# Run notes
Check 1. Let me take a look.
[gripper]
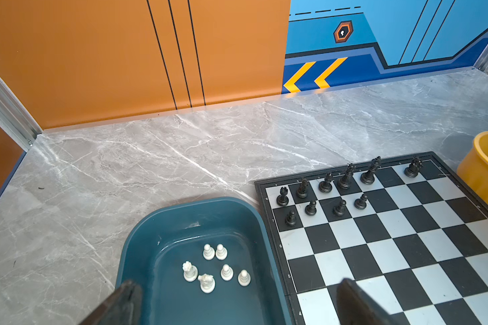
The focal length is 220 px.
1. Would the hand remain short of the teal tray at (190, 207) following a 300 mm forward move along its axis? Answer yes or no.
no
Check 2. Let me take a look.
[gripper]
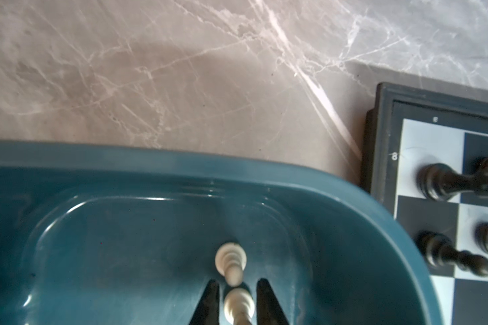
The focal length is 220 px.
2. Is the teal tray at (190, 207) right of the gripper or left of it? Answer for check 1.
left
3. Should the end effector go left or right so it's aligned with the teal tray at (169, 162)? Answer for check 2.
left
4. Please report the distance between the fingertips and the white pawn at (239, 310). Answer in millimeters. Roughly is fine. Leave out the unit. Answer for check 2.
17
